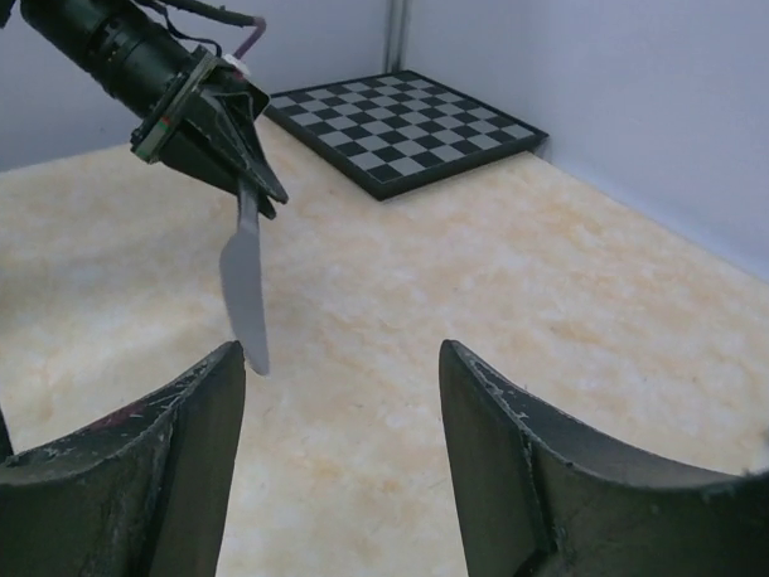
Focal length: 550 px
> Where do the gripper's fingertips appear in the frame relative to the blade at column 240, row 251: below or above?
below
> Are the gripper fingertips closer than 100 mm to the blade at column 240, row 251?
no
